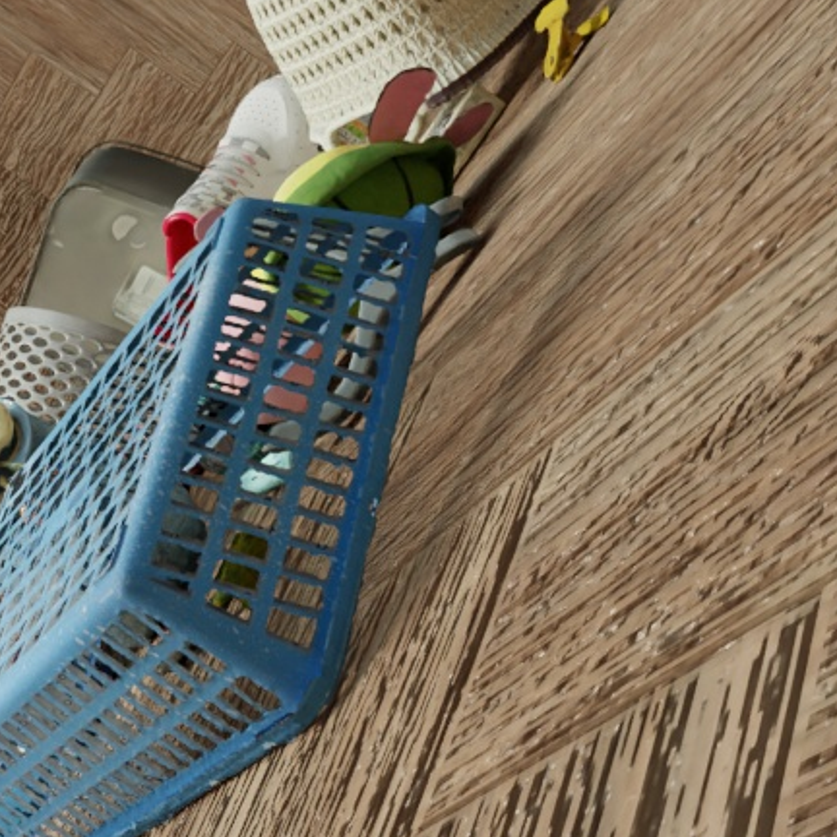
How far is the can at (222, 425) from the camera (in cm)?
117.4
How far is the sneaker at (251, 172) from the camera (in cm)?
128.0
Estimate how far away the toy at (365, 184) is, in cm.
104.6
